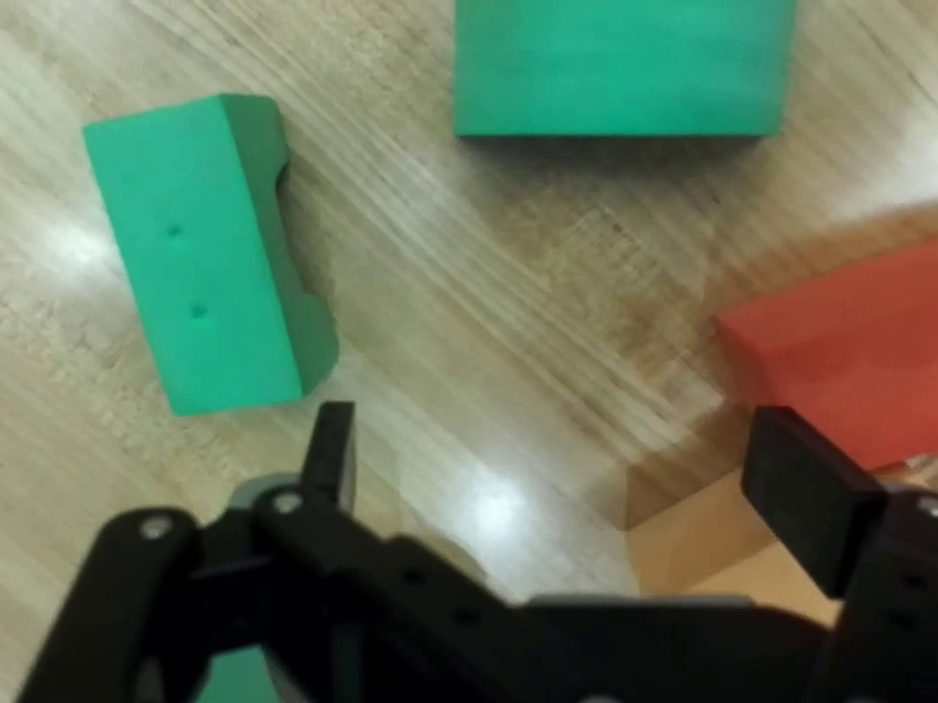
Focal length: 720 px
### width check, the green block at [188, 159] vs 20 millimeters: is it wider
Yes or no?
Yes.

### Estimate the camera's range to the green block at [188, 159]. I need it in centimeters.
16.8 centimeters.

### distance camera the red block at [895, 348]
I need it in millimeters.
157 millimeters.

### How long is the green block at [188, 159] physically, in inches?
2.9 inches.

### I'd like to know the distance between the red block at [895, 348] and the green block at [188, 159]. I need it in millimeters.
164 millimeters.

